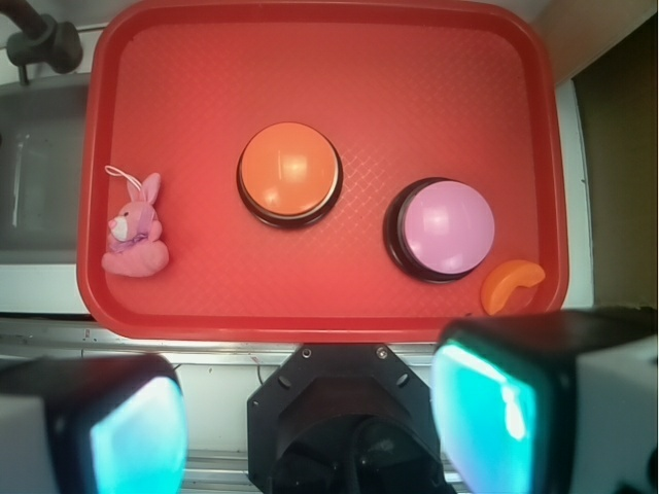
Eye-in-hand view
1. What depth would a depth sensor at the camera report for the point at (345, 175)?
28.8 cm
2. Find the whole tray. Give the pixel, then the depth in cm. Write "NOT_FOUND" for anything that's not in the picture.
(318, 62), 29.4 cm
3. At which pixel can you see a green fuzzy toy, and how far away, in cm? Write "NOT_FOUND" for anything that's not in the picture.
NOT_FOUND
